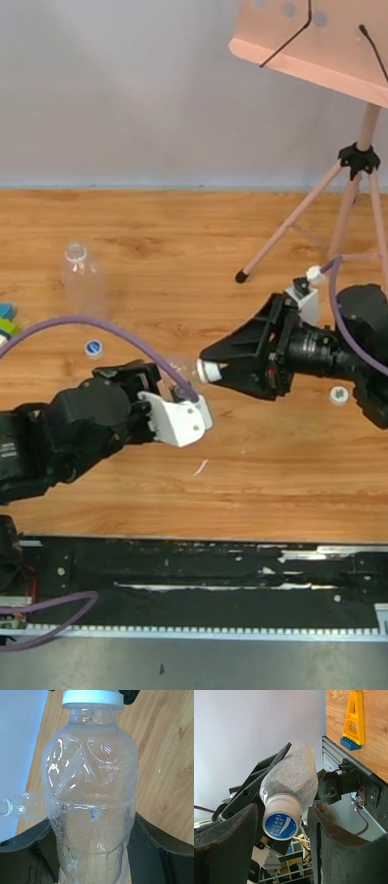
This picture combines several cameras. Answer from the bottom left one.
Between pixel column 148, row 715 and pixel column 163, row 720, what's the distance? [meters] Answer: 0.036 m
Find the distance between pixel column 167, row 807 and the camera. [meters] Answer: 0.318 m
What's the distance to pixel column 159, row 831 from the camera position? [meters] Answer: 0.092 m
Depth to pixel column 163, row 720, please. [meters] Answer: 0.328 m
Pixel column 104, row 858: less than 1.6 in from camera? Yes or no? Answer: no
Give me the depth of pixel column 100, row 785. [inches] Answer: 3.0 in
